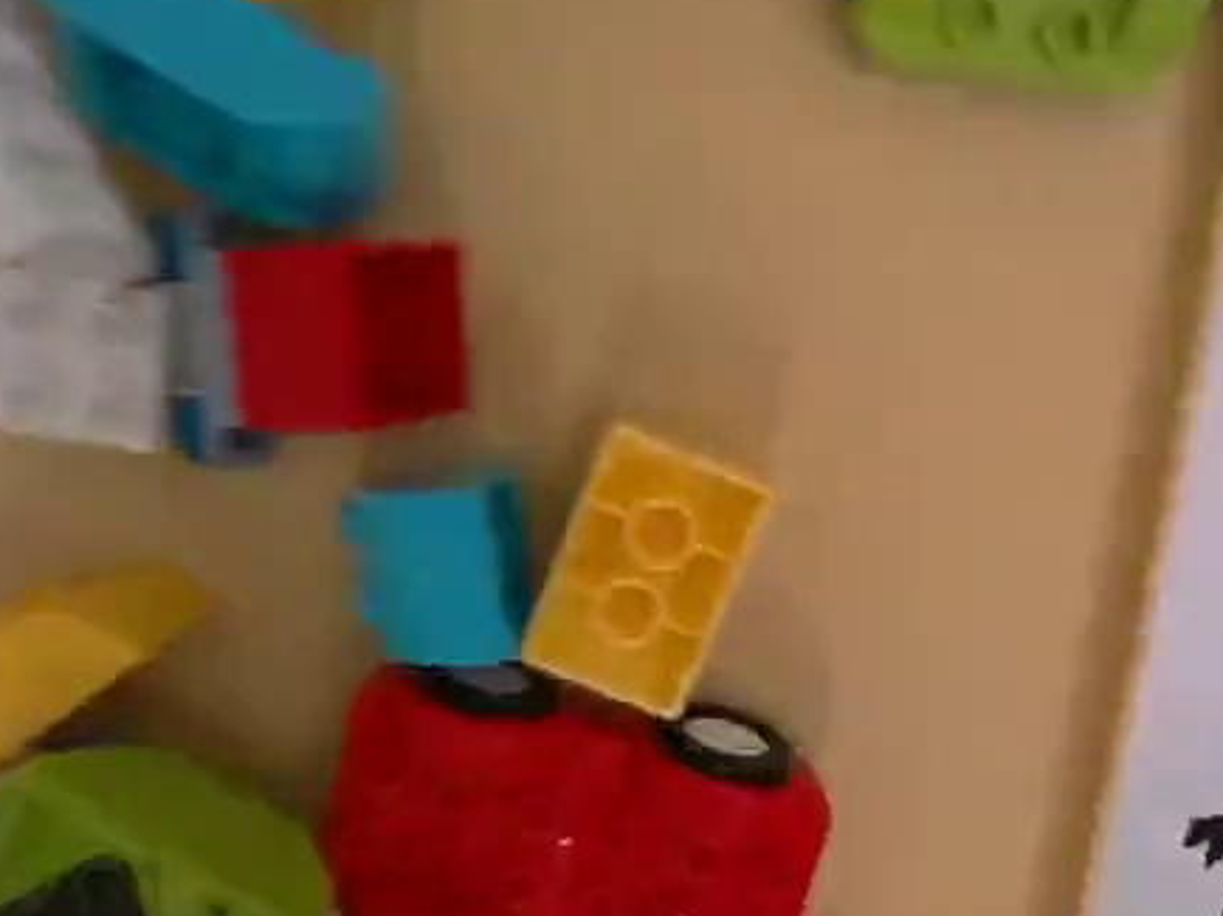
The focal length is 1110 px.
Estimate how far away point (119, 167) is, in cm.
21.1
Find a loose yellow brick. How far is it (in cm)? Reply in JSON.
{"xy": [649, 573], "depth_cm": 20.1}
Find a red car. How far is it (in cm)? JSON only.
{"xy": [579, 855], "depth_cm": 21.2}
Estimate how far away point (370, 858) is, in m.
0.213
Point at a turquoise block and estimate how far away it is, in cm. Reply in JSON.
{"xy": [441, 573], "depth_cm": 20.0}
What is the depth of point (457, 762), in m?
0.206
